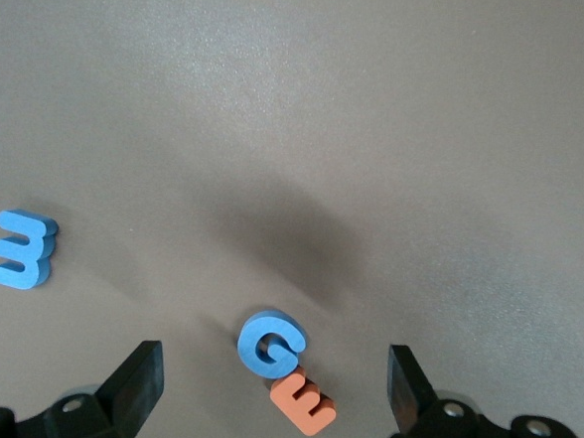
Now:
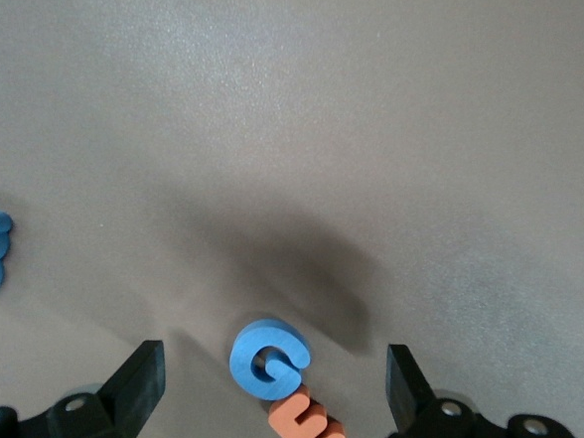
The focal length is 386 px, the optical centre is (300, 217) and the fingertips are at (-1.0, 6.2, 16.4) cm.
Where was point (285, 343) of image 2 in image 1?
[284, 331]
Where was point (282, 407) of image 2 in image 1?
[281, 385]
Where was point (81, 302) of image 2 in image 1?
[114, 294]
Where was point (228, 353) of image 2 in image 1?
[237, 338]
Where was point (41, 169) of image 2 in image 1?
[82, 181]
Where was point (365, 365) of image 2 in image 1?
[354, 350]
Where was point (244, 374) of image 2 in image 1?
[250, 357]
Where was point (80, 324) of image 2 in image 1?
[113, 312]
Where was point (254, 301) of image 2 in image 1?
[259, 295]
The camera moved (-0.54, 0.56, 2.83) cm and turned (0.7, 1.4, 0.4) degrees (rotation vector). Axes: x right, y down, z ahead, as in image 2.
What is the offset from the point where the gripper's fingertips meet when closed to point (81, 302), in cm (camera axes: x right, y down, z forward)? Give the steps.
Same point in image 1: (114, 294)
Lens distortion: small
Corrected for the turn = (114, 294) rotated by (-0.7, -1.4, -0.4) degrees = (102, 301)
Disparity in x = 102 - 81 = 21 px
Pixels from centre = 102 - 300 = -198 px
Depth = (focal length · move right - pixels from centre · move ahead) / disparity = (386 · (-0.54) - (-198) · 2.83) / 21 = (-208.44 - (-560.34)) / 21 = 351.9 / 21 = 16.8 cm
Right of the camera = (x - centre x) · depth / focal length = (81 - 300) · 16.8 / 386 = -9.5 cm
Down from the camera = (y - centre y) · depth / focal length = (302 - 217) · 16.8 / 386 = 3.7 cm
Offset = (right, down, depth) - fingertips = (-9.5, 3.7, 16.8) - (-1.0, 6.2, 16.4) = (-8.5, -2.5, 0.4) cm
Between the fingers? no
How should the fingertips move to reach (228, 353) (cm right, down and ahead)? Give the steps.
Same point in image 1: (237, 338)
Lens distortion: small
Corrected for the turn = (237, 338) rotated by (-0.7, -1.4, -0.4) degrees = (228, 344)
Disparity in y = 344 - 353 = -9 px, too small to triangulate
Estimated depth ≈ 16.5 cm
Right of the camera = (x - centre x) · depth / focal length = (228 - 300) · 16.5 / 386 = -3.1 cm
Down from the camera = (y - centre y) · depth / focal length = (353 - 217) · 16.5 / 386 = 5.8 cm
Offset = (right, down, depth) - fingertips = (-3.1, 5.8, 16.5) - (-1.0, 6.2, 16.4) = (-2.1, -0.4, 0.1) cm
Between the fingers? maybe
